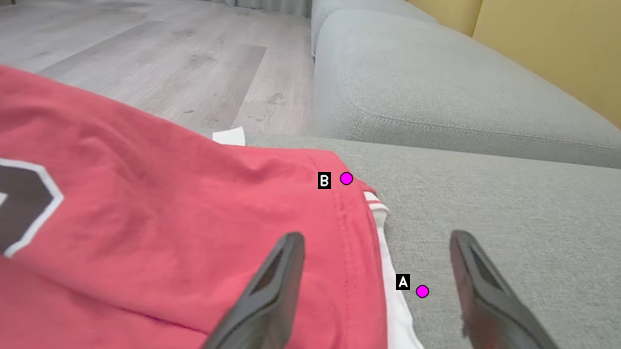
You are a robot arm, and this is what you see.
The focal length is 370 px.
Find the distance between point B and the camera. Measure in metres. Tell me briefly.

Depth: 0.224 m.

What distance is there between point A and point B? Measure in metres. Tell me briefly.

Estimated: 0.083 m.

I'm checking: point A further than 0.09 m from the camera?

yes

